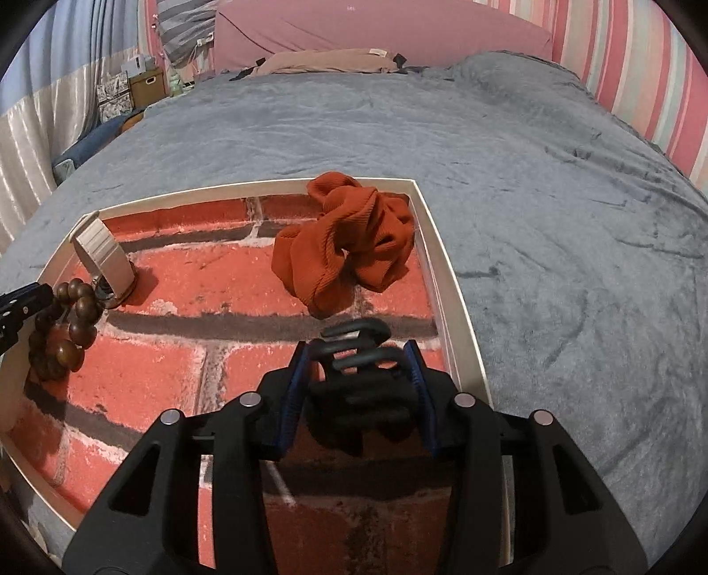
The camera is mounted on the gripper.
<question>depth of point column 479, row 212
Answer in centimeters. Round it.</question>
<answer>22 cm</answer>
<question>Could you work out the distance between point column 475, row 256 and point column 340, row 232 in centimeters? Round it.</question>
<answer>12 cm</answer>
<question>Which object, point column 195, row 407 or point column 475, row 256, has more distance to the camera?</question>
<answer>Point column 475, row 256</answer>
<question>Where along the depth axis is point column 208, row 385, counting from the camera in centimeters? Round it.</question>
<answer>12 cm</answer>
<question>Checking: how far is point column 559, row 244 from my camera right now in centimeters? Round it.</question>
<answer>20 cm</answer>
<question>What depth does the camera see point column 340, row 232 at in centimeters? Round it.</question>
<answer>12 cm</answer>
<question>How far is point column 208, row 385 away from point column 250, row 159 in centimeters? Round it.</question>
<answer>26 cm</answer>
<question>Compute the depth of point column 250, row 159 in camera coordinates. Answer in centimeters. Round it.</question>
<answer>28 cm</answer>
